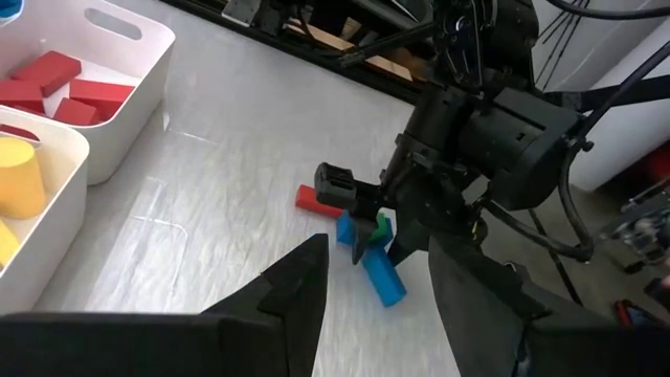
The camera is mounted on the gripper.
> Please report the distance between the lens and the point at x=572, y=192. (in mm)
Around 2634 millimetres
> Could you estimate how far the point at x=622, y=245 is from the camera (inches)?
Around 83.3 inches
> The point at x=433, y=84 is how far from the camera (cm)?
Around 27.9 centimetres
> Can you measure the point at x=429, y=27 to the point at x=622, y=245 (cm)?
Around 229.2 centimetres
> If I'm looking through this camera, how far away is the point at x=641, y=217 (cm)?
Around 165.7 centimetres
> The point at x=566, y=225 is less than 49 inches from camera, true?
No
